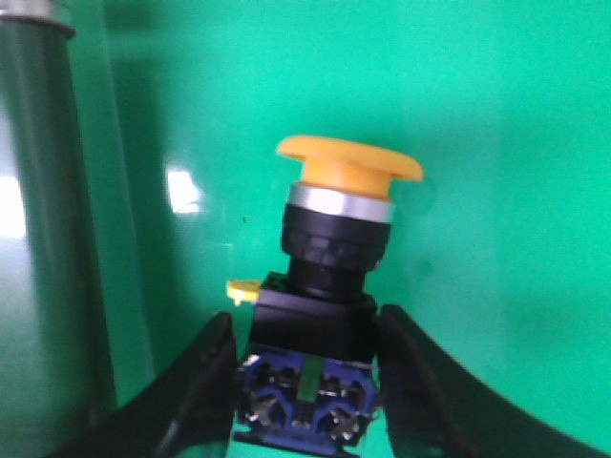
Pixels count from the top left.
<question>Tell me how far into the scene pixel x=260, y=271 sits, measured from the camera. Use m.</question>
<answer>0.179 meters</answer>
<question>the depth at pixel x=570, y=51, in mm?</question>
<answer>184 millimeters</answer>
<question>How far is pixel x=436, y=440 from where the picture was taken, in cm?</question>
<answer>7.1 centimeters</answer>
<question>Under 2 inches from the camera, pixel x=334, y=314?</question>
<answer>no</answer>
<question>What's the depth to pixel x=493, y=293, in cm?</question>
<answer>19.0 centimeters</answer>
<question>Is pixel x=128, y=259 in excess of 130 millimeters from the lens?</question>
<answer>yes</answer>
